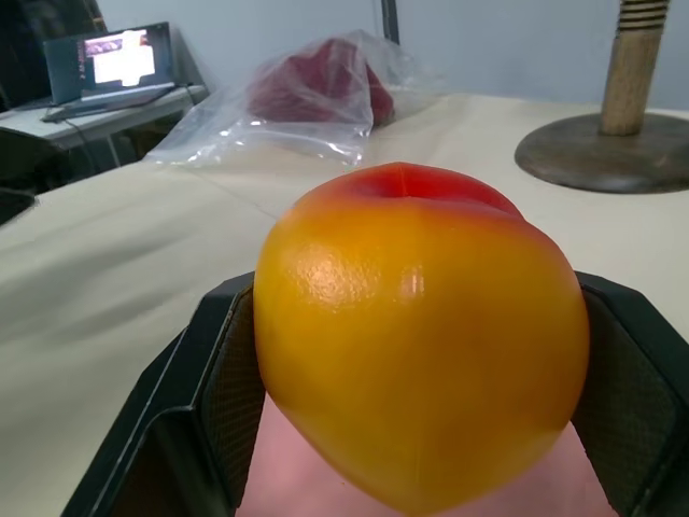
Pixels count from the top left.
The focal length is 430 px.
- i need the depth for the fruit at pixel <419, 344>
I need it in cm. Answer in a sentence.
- The scene depth at the fruit at pixel <419, 344> is 6.1 cm.
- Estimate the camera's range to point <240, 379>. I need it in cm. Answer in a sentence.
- Point <240, 379> sits 7.2 cm from the camera.
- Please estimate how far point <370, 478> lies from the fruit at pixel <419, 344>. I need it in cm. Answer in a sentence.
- The estimated distance from the fruit at pixel <419, 344> to point <370, 478> is 2.7 cm.
